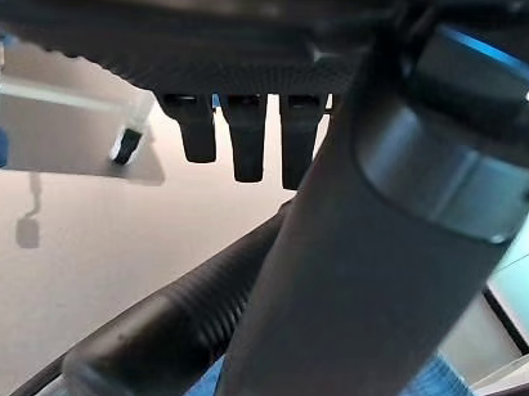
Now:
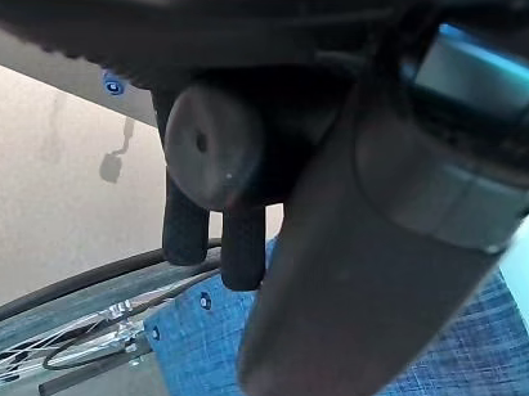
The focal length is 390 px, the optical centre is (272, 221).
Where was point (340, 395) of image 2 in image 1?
on the gripper
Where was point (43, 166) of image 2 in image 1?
out of view
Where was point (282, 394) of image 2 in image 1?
on the gripper
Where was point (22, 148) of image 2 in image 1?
out of view
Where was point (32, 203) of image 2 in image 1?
out of view
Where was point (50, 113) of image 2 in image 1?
out of view
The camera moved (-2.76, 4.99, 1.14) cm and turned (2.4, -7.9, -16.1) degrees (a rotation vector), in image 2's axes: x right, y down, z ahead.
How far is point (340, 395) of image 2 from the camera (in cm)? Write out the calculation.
Same point in image 1: it moves with the camera, so can't triangulate
Depth ~ 6.9 cm
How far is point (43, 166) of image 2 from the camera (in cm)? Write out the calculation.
Same point in image 1: out of view, so can't triangulate
Depth ~ 74.0 cm
